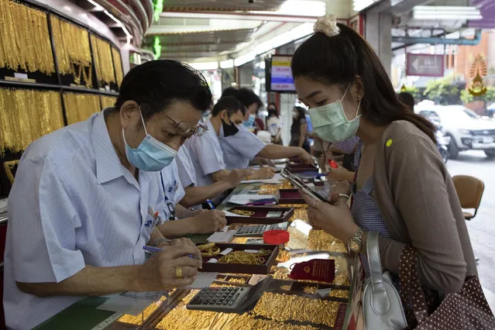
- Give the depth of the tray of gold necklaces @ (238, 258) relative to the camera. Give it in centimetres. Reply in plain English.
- In this image, the depth of the tray of gold necklaces @ (238, 258) is roughly 161.4 cm.
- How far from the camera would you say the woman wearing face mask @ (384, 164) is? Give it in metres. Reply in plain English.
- The camera is separated from the woman wearing face mask @ (384, 164) by 1.292 m.
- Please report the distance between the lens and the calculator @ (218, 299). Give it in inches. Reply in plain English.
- From where the picture was taken, the calculator @ (218, 299) is about 55.0 in away.
